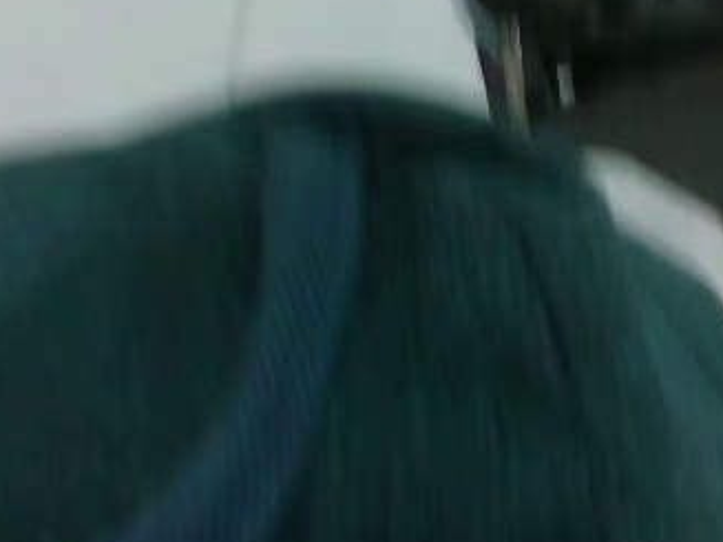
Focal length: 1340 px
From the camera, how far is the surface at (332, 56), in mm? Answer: Estimated at 740 millimetres.
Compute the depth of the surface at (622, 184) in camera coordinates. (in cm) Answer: About 104.2 centimetres.
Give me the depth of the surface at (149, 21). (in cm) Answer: I'd estimate 62.6 centimetres.
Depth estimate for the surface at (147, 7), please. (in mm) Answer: Close to 625 millimetres.
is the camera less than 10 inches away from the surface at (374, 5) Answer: nope
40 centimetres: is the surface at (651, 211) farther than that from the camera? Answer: yep
